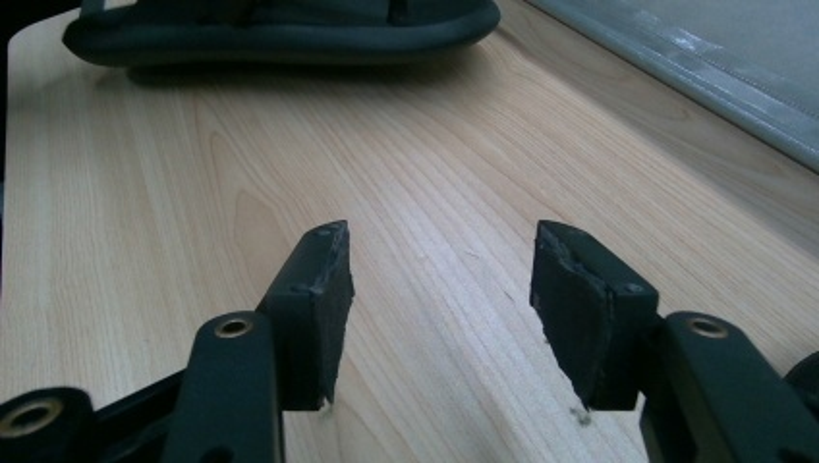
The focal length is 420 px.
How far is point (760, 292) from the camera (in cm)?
16.4
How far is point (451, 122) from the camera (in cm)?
24.0
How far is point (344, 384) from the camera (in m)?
0.163
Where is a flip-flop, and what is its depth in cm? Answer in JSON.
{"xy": [155, 33], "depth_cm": 26.3}
